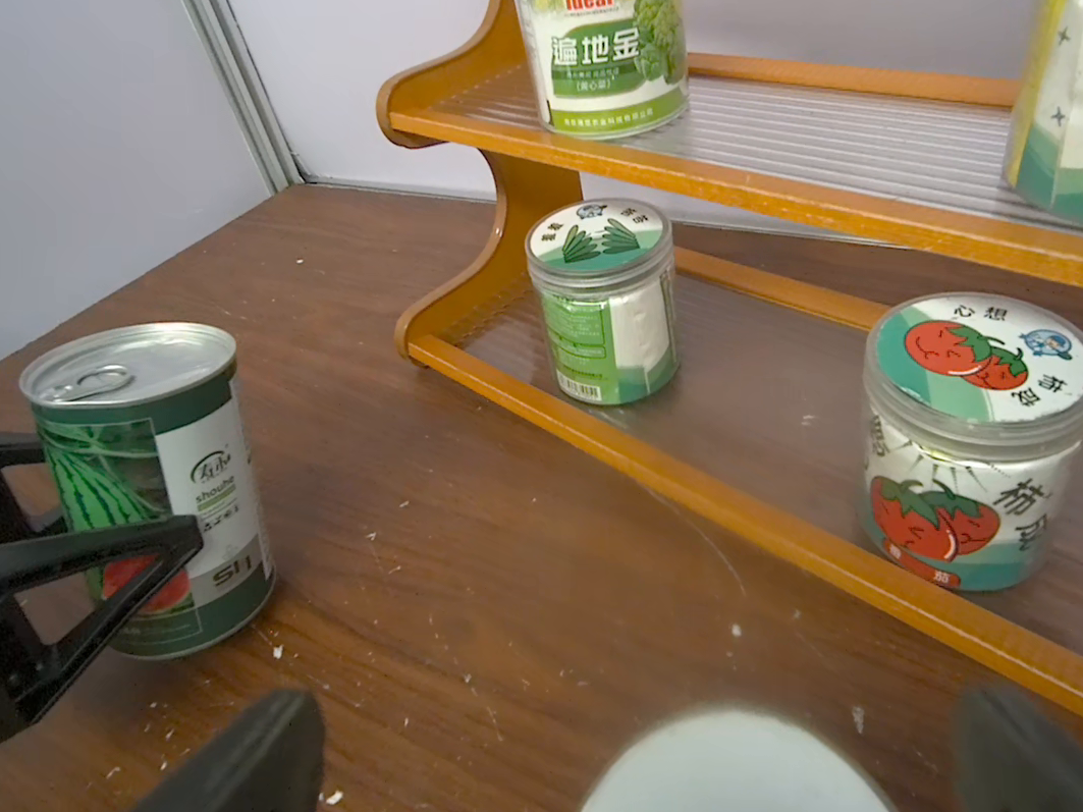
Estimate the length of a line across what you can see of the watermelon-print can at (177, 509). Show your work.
Physical size ≈ 14.1 cm
Opposite edges: (115, 330), (222, 639)
Apparent size = √((222 − 115)² + (639 − 330)²) = 327 px
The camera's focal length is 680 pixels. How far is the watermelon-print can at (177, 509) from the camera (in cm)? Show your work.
Depth = focal length × physical size / apparent size = 680 × 14.1 / 327 = 29.3 cm
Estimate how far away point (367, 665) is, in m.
0.32
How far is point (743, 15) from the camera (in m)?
0.51
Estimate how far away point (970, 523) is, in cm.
26.5
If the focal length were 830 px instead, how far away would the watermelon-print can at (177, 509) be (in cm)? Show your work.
Depth = focal length × physical size / apparent size = 830 × 14.1 / 327 = 35.8 cm
